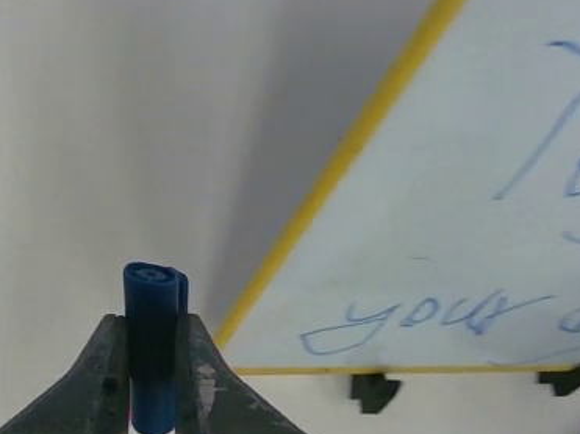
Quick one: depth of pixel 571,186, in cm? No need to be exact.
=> 30
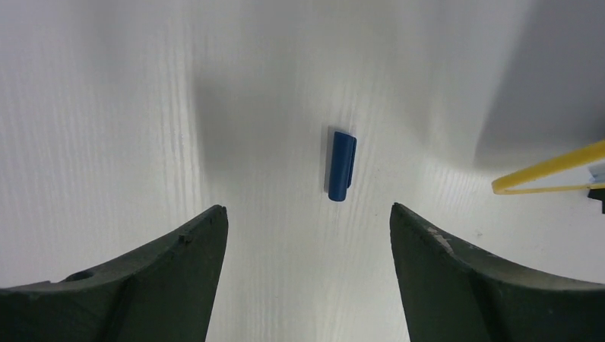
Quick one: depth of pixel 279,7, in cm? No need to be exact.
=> 17
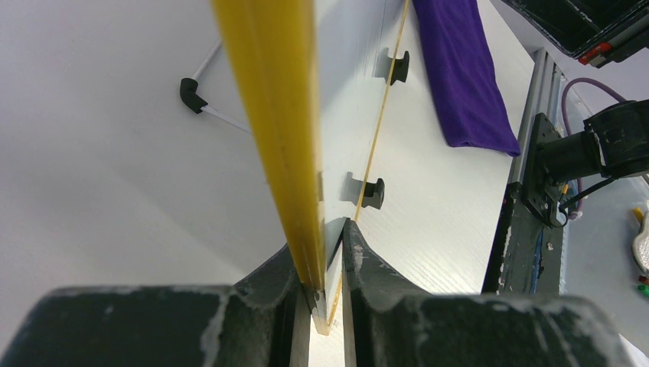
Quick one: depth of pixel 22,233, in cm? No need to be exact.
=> 16
